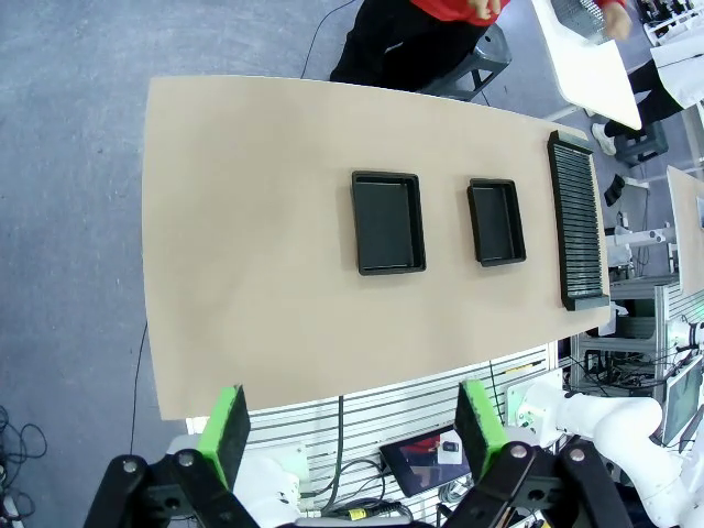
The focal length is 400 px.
The distance from the camera to pixel x=354, y=89 is 0.74 m.
distance from pixel x=413, y=384 to the rack near x=580, y=235 is roughly 0.60 m
The Euclidean distance from pixel x=354, y=89 to pixel x=78, y=180 measures 1.18 m.
Measured in 3D, the distance from pixel x=567, y=352 to pixel x=617, y=372 is 0.46 m.
The distance between the lens and the rack near x=580, y=235 is 0.96 m.
Pixel x=640, y=136 and pixel x=131, y=23 sit about 3.48 m from each other.
